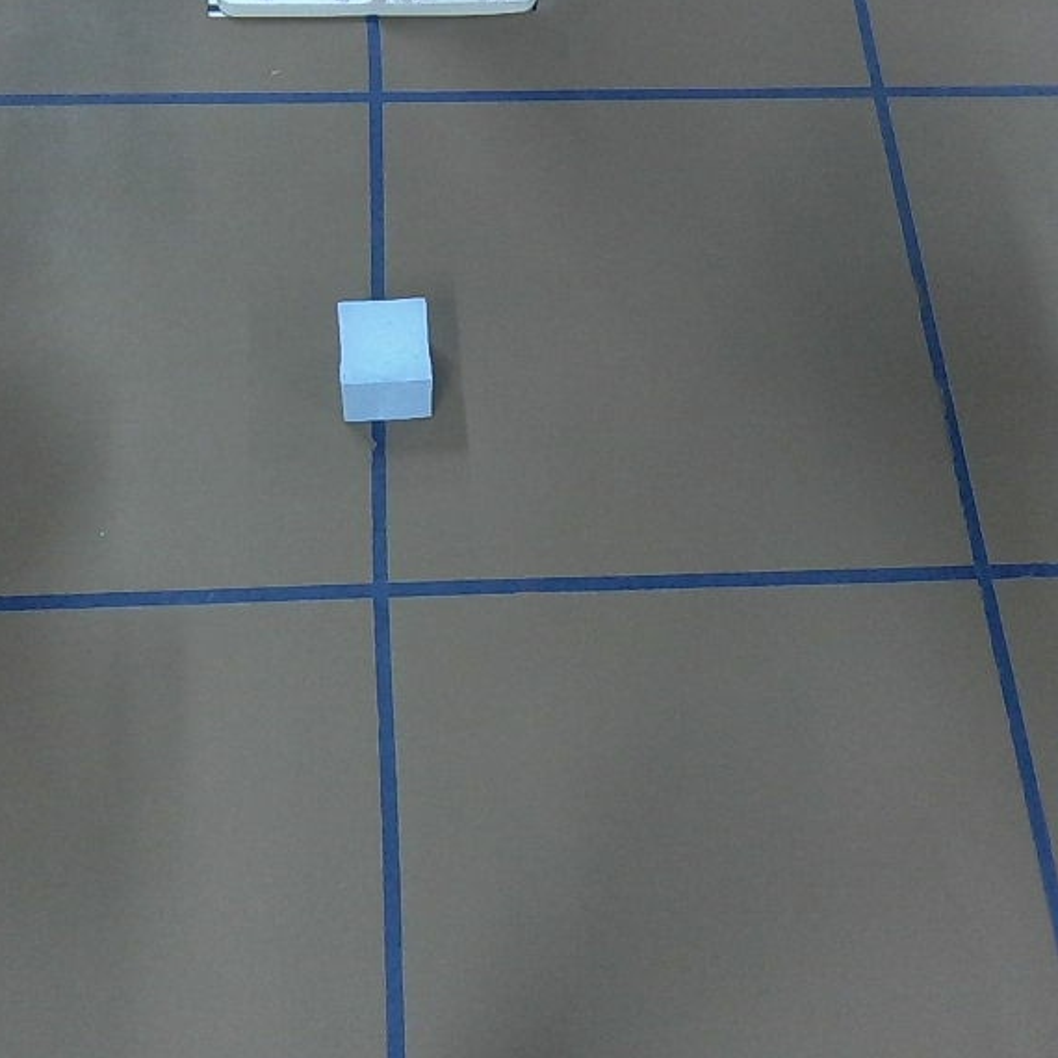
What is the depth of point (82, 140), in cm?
96.8
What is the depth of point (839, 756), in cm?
80.6
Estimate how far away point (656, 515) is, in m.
0.865
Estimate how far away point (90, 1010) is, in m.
0.727
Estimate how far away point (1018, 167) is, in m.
1.003
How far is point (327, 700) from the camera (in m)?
0.806
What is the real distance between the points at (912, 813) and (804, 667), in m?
0.108
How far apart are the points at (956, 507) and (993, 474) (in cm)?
3.7
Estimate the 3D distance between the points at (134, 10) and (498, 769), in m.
0.654
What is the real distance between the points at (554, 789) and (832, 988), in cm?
19.5
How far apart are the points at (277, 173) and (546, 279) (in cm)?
21.9
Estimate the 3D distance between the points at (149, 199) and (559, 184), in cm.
30.6
